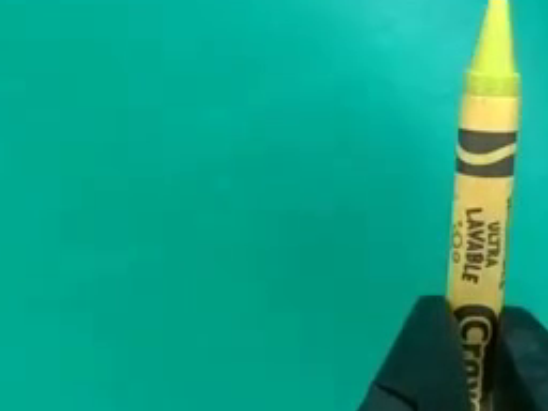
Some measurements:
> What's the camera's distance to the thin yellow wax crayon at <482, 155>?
9.0 cm.
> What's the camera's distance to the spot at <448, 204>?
16.3 cm.
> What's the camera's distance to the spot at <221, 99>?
16.9 cm.
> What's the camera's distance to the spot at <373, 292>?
16.6 cm.
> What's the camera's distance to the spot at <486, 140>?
8.9 cm.
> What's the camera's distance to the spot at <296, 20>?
16.7 cm.
